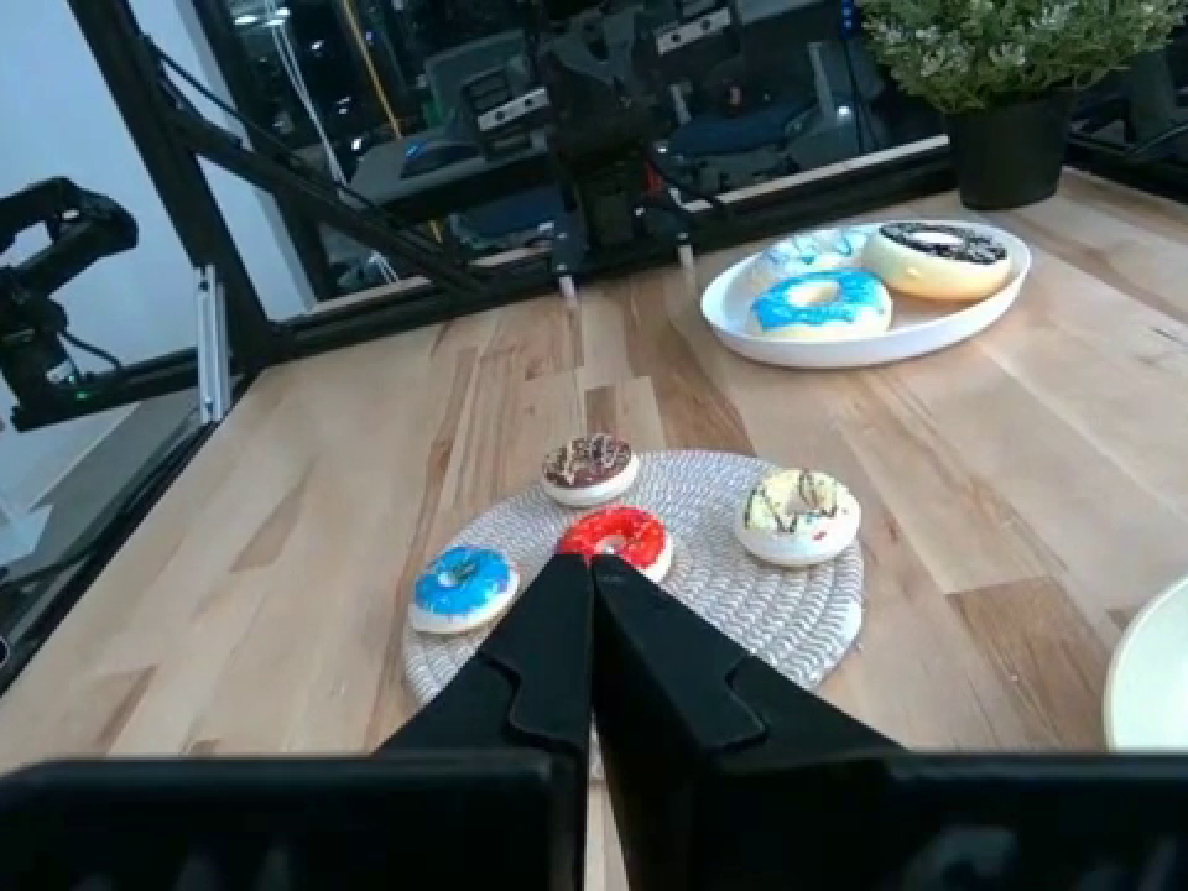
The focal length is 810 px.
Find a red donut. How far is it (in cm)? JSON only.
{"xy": [617, 530], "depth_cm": 33.7}
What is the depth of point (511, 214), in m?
1.099
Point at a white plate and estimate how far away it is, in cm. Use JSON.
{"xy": [931, 322], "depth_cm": 43.1}
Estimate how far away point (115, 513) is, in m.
0.565
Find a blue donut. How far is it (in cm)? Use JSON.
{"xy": [860, 288], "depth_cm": 46.6}
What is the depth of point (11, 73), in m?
2.688
